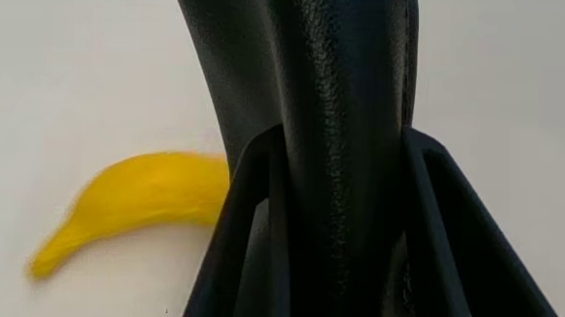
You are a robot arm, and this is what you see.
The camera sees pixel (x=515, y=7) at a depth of 42.2 cm.
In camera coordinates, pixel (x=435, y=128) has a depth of 38.1 cm.
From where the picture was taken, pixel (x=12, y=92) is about 33.4 cm away.
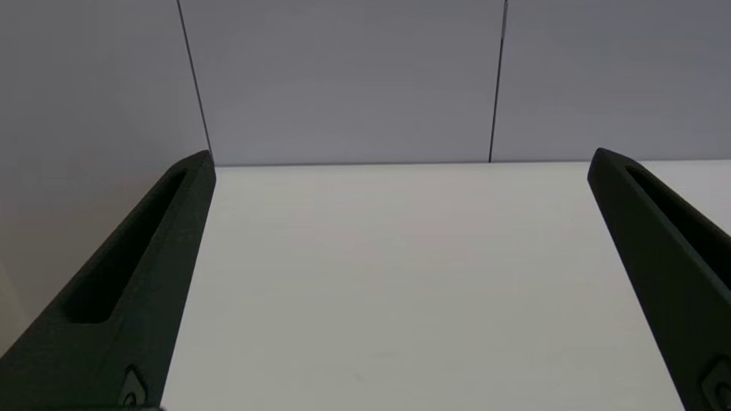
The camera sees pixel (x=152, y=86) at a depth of 67.3 cm.
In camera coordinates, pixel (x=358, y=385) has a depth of 41.9 cm.
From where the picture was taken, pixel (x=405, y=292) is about 50.7 cm away.
